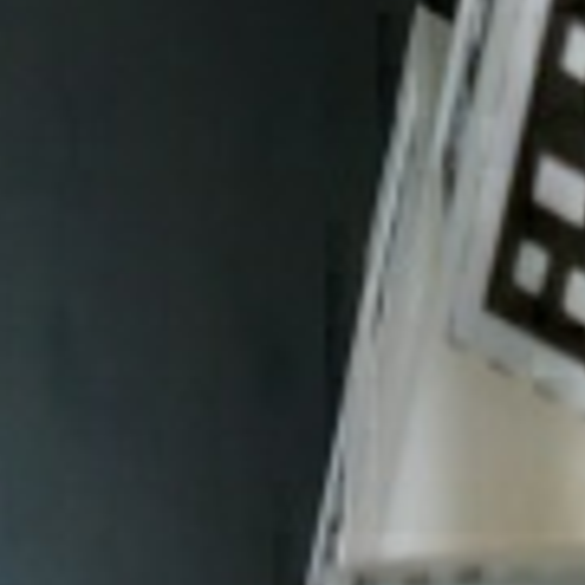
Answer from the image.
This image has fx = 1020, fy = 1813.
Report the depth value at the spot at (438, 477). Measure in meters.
0.104 m
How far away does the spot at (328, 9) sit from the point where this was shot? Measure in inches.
7.7 in
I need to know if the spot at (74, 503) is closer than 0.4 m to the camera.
yes
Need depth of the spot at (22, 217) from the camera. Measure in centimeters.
21.2 cm
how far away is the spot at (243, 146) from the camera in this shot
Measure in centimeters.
20.3 cm
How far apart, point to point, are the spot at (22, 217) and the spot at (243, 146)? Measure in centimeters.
4.4 cm
